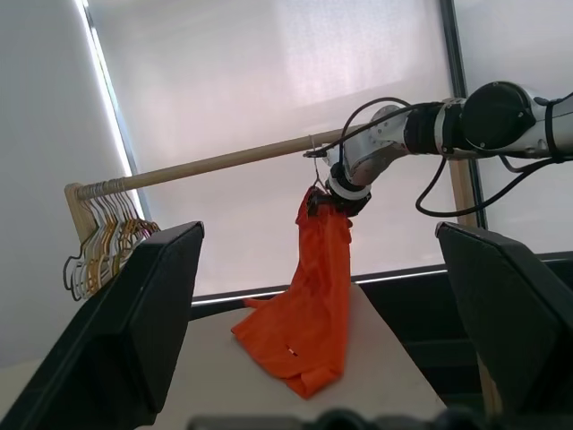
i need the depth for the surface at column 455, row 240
about 9.7 cm
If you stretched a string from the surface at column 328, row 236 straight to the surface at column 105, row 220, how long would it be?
about 46.2 cm
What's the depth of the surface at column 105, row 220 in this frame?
about 71.9 cm
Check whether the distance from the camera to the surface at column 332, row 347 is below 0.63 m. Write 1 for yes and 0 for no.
1
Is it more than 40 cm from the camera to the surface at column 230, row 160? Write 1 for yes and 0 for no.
1
